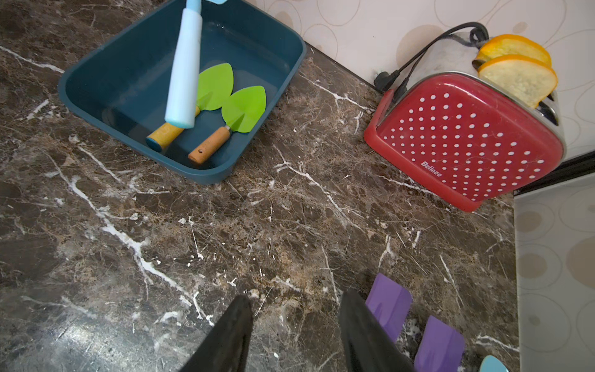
### Test item: indicate whether the purple shovel at (x=441, y=350) is located left or right of the gripper.
right

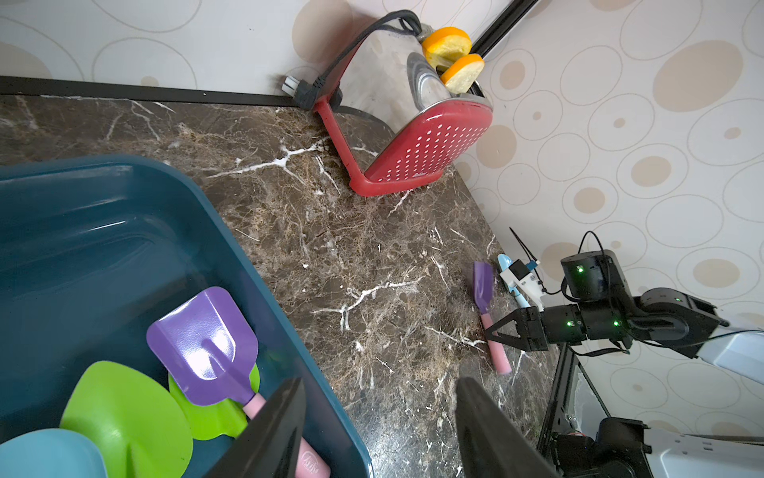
### Test item: indicate whether the purple shovel at (x=203, y=341) is located left or right of the gripper.
left

